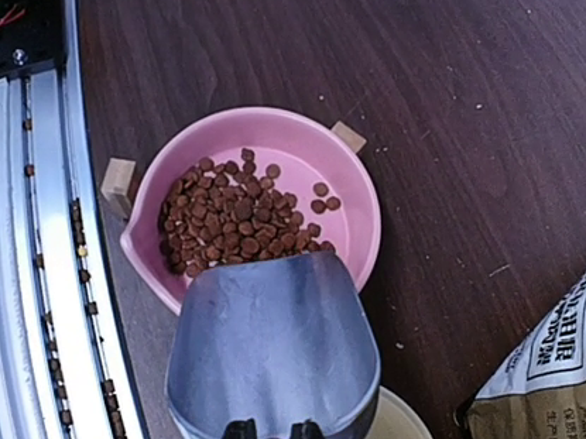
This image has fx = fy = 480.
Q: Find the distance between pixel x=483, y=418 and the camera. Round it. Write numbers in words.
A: ten inches
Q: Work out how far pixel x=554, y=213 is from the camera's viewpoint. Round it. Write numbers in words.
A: thirteen inches
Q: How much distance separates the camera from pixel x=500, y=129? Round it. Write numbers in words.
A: fourteen inches
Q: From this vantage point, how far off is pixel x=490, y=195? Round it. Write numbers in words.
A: thirteen inches
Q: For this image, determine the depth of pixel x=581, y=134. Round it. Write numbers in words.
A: fourteen inches
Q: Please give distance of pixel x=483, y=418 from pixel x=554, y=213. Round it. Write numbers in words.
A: seven inches
